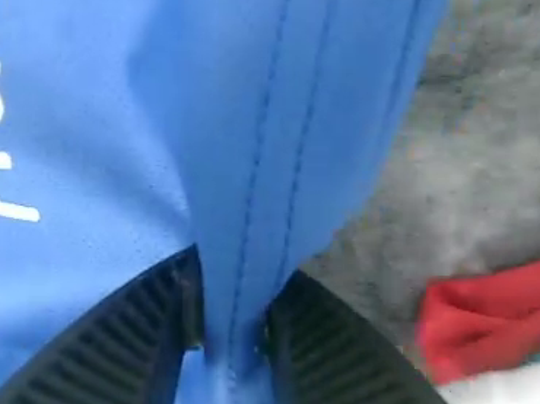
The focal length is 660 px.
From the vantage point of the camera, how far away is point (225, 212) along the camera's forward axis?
12.4 cm

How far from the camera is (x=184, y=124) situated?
0.12 m

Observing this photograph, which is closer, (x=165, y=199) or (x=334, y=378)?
(x=334, y=378)

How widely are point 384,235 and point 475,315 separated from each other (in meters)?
0.03

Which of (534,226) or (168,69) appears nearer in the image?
(168,69)

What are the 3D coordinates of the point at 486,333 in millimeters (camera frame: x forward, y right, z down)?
(155, 50, 30)

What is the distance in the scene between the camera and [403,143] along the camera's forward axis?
14.0 centimetres

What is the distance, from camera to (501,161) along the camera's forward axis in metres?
0.14

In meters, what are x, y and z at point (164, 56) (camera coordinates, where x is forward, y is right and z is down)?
(0.118, -0.019, -0.026)

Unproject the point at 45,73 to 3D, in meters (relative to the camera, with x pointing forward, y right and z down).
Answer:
(0.122, -0.042, -0.024)

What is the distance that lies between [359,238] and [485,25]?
57 millimetres

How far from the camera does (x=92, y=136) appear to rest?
12.8 centimetres

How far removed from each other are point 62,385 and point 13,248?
0.06 metres

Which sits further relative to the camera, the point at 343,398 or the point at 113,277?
the point at 113,277

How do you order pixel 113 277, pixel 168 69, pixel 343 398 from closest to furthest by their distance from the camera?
1. pixel 343 398
2. pixel 168 69
3. pixel 113 277

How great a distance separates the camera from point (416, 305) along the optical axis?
0.546 feet

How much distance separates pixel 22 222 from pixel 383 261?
0.270ft

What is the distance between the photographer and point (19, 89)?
0.409ft

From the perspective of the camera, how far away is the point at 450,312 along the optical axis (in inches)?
6.16

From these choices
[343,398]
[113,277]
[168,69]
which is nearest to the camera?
[343,398]

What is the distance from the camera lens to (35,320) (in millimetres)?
151

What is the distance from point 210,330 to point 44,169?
46mm

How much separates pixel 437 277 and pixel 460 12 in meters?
0.07
